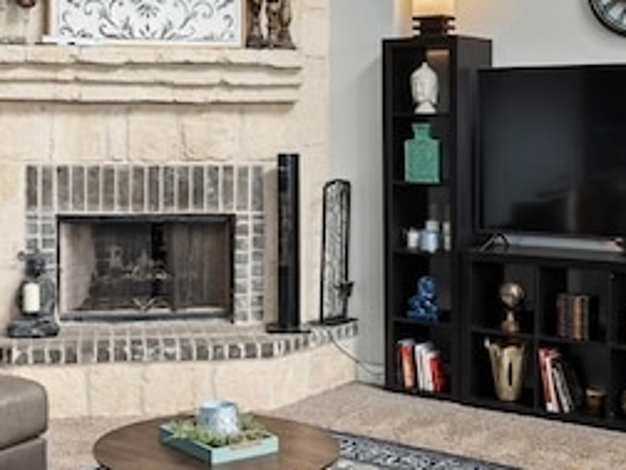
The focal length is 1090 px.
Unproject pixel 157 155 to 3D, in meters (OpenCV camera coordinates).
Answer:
(-0.76, -0.39, 5.33)

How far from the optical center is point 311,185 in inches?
220

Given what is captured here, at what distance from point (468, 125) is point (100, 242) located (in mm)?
1928

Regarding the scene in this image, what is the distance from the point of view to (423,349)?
17.5 ft

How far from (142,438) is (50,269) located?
2275 mm

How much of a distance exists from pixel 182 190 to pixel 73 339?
89 cm

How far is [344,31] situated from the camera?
5.56 metres

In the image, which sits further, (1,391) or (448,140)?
(448,140)

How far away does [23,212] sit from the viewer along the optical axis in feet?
17.3

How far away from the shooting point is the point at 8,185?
523 cm

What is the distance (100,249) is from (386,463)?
78.7 inches

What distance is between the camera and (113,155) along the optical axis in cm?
530

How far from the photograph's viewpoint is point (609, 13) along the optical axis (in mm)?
4902

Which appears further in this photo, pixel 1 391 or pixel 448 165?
pixel 448 165

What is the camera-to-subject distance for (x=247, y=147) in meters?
5.39

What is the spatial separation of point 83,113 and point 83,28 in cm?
41

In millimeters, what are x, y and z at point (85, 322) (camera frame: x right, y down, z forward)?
(-1113, 419, 5381)

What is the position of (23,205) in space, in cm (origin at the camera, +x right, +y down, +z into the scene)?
(-140, -15, 526)

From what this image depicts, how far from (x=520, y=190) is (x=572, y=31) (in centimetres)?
77

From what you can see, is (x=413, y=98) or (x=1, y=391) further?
(x=413, y=98)

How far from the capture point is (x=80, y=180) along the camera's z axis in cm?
528
